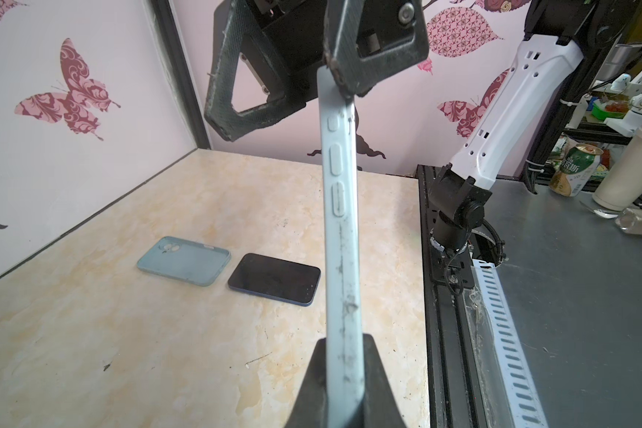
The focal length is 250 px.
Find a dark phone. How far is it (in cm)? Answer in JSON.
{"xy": [283, 280], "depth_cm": 42.2}
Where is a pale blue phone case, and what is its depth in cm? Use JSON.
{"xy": [184, 260], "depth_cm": 45.4}
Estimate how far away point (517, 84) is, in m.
0.34
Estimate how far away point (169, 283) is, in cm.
41.8
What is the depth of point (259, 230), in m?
0.52
